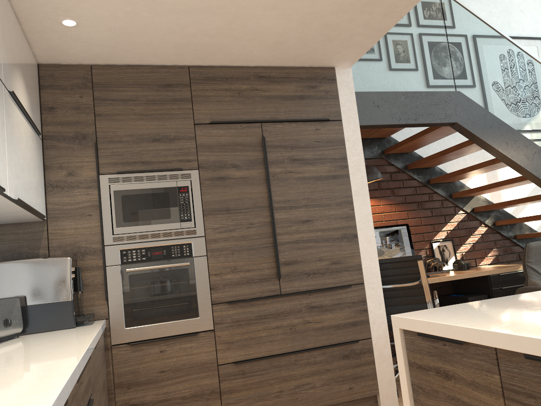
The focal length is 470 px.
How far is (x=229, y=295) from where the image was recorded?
2.92 metres

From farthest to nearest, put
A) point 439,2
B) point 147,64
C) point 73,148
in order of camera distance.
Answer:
point 439,2 > point 147,64 > point 73,148

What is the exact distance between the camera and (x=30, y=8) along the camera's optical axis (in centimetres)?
224

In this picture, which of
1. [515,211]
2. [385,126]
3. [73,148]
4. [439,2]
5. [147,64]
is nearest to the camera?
[73,148]

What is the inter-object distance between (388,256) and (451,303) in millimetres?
760

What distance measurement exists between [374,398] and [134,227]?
1.93 meters

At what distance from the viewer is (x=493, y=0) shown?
5693 mm

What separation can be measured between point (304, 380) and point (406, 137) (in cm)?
304

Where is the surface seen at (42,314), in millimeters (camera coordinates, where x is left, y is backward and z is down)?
(1152, -2368, 562)

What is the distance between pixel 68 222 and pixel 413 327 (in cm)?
207

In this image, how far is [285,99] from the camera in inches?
127

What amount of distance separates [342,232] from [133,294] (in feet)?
8.34

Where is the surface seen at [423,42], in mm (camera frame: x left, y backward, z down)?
(-1266, -3877, -1327)

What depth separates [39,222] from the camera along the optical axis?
2.68 meters

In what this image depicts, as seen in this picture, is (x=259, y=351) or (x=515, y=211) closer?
(x=259, y=351)

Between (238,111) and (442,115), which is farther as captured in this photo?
(442,115)

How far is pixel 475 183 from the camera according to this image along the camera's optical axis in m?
5.22

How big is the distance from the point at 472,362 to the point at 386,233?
3.46 m

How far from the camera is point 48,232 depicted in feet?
8.83

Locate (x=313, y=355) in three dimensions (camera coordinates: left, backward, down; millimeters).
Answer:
(-278, -3020, 983)

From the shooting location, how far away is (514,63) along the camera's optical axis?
4.12m

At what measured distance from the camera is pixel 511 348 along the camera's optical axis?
1.09m
